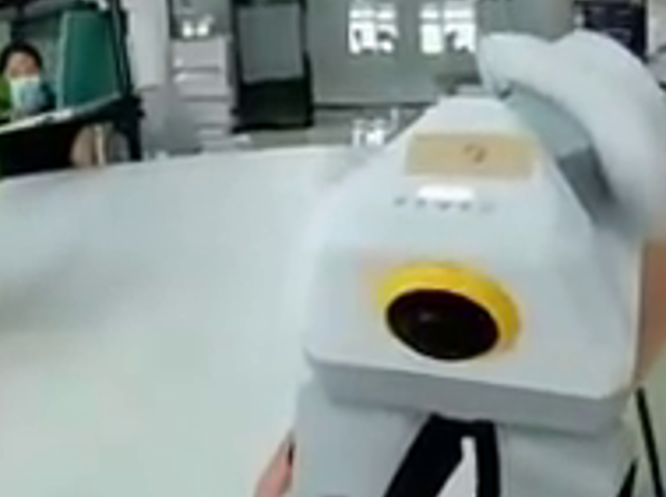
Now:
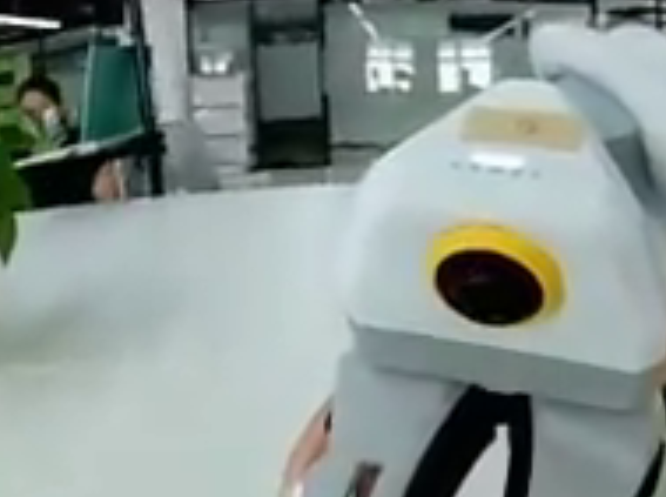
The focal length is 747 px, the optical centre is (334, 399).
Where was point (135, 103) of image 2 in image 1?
[112, 68]
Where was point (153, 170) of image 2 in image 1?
[131, 135]
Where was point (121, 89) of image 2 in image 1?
[98, 55]
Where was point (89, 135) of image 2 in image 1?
[66, 101]
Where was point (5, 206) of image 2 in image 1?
out of view
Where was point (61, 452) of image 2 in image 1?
[27, 431]
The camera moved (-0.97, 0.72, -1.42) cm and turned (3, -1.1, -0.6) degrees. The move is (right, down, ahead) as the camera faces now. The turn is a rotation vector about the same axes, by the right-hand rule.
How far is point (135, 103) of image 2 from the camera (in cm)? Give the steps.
Same point in image 1: (112, 68)
Lens distortion: too large to triangulate
Estimated depth ~ 173.7 cm
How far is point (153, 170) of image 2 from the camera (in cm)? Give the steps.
Same point in image 1: (131, 135)
Lens distortion: too large to triangulate
Estimated depth ~ 186.3 cm
